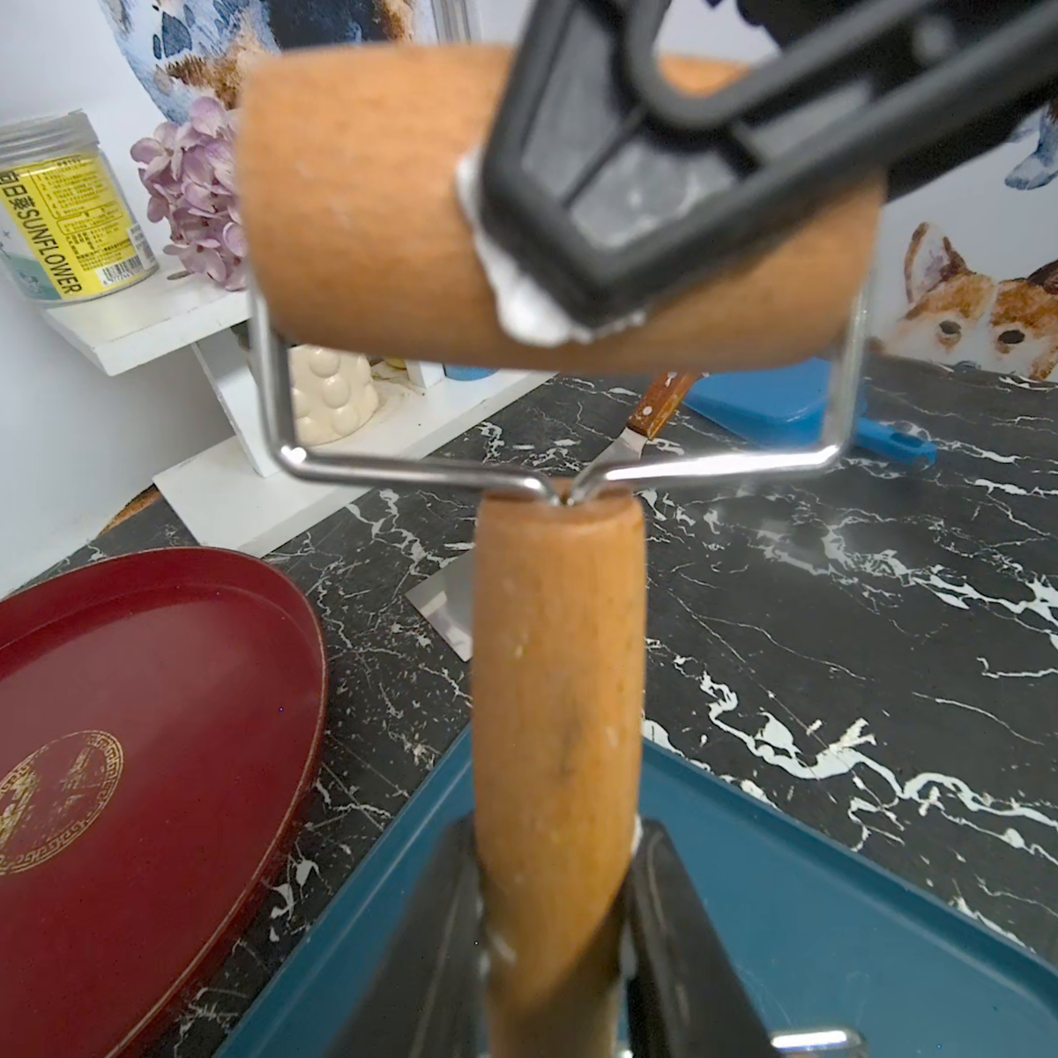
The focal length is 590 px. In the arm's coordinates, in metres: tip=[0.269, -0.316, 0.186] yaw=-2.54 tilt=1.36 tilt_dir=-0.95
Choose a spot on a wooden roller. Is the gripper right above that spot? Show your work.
Wooden roller: pixel (558, 688)
Where the gripper would land: (559, 850)
Gap right in the picture ≈ 0.003 m
Gap up in the picture ≈ -0.001 m
Picture right, in the arm's axes = (cos(yaw), sin(yaw)) = (cos(-2.54), sin(-2.54)) = (-0.824, -0.566)
Picture up, in the arm's axes = (-sin(yaw), cos(yaw)) = (0.566, -0.824)
Move = gap right × picture right + gap up × picture up = 0.003 × (-0.824, -0.566) + (-0.001) × (0.566, -0.824) = (-0.003, -0.001) m
Goal = tip + move = (0.269, -0.316) + (-0.003, -0.001) = (0.266, -0.317) m
Length of the move = √((-0.003)² + (-0.001)²) = 0.003 m
Lined up (within 0.02 m)? 0.003 < 0.02, so yes
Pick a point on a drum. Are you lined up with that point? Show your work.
Drum: pixel (373, 210)
Where the gripper would land: (559, 850)
Gap right in the picture ≈ -0.012 m
Gap up in the picture ≈ 0.020 m
Picture right, in the arm's axes = (cos(yaw), sin(yaw)) = (cos(-2.54), sin(-2.54)) = (-0.824, -0.566)
Picture up, in the arm's axes = (-sin(yaw), cos(yaw)) = (0.566, -0.824)
Move = gap right × picture right + gap up × picture up = -0.012 × (-0.824, -0.566) + 0.020 × (0.566, -0.824) = (0.021, -0.010) m
Goal = tip + move = (0.269, -0.316) + (0.021, -0.010) = (0.290, -0.326) m
Length of the move = √(0.021² + (-0.010)²) = 0.023 m
Lined up (within 0.02 m)? 0.023 ≥ 0.02, so no
